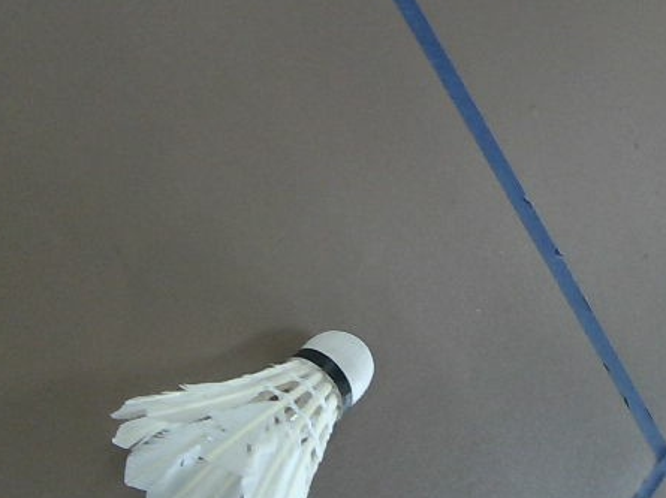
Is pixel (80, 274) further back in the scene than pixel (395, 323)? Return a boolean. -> False
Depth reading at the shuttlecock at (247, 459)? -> I'd estimate 19.7 cm.
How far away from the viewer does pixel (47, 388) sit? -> About 22.1 cm from the camera.
